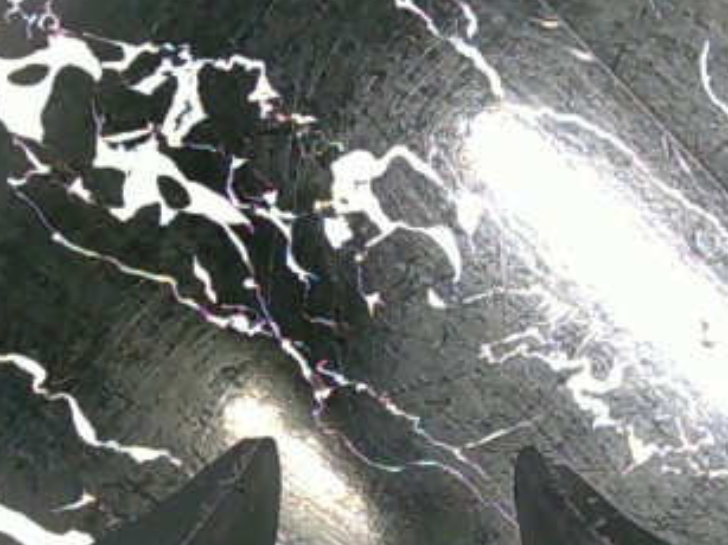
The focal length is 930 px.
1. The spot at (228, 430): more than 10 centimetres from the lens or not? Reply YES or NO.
YES
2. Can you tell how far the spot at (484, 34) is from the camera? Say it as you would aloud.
Twenty-three centimetres
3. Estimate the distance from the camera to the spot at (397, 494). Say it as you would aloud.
Twenty-five centimetres
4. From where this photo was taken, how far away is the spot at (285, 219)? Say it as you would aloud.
Twenty-four centimetres
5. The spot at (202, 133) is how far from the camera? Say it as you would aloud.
Twenty-three centimetres
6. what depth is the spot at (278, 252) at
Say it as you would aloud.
Twenty-four centimetres
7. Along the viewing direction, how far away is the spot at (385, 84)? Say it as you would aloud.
Twenty-three centimetres
